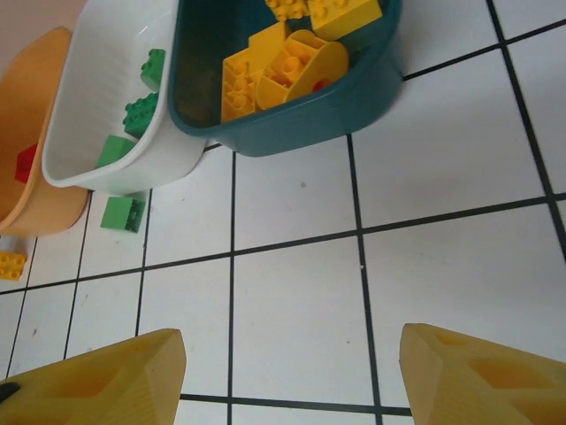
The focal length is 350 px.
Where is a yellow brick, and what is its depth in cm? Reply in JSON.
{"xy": [334, 18], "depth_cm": 25.1}
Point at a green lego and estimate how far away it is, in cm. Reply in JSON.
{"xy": [125, 212], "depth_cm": 32.3}
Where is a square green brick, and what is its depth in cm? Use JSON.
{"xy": [117, 146], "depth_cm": 32.5}
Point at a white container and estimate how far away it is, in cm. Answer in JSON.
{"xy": [117, 31], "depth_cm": 40.1}
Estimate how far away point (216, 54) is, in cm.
29.8
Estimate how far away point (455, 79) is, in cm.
21.6
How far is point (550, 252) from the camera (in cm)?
16.8
